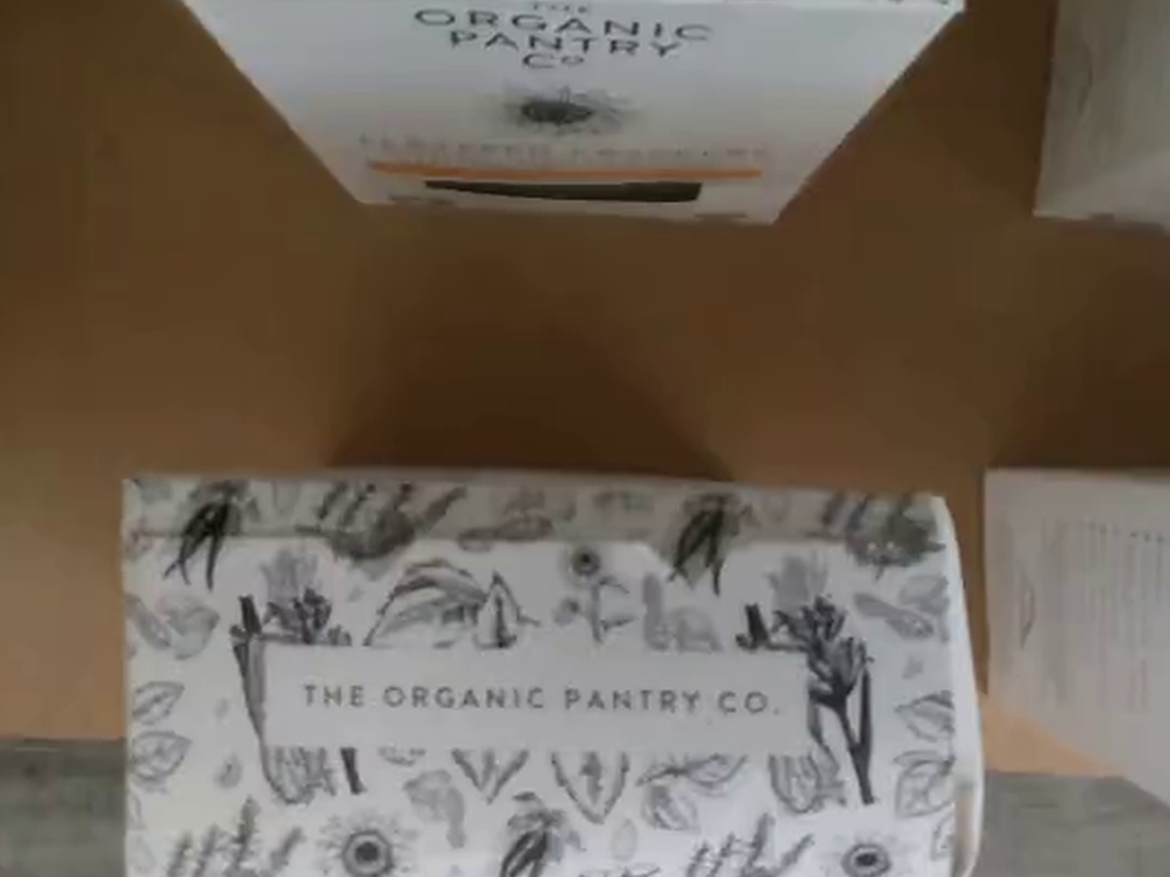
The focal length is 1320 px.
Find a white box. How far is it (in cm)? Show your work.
Pixel: (685, 51)
Endpoints: (229, 52), (918, 52)
Size in pixels = 918 - 229 = 689 px
Physical size ≈ 11.5 cm
Distance from the camera = focal length * physical size / size in pixels = 1320 * 11.5 / 689 = 22.0 cm
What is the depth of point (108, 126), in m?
0.381
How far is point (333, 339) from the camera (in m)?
0.378
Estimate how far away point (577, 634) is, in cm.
18.6
